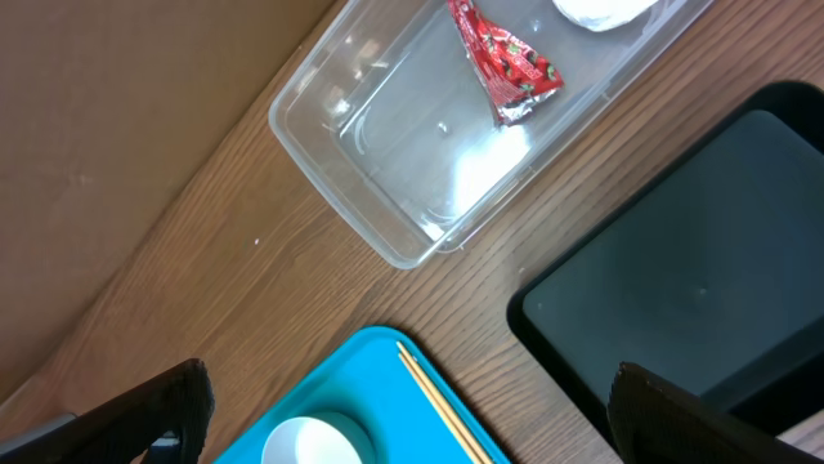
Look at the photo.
Looking at the gripper, you'd find the red wrapper at <519, 76> off to the right in this shot.
The correct sideways move for the gripper to avoid the wooden chopstick at <456, 425> is to the left.
The vertical direction in the picture that takes the wooden chopstick at <456, 425> to the red wrapper at <519, 76> is up.
